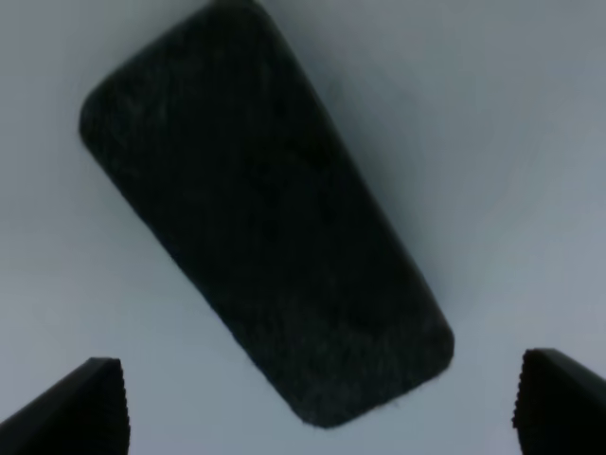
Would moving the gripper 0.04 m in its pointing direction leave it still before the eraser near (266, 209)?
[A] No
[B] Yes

A

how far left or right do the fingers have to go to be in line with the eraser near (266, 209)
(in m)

Left by 0.013 m

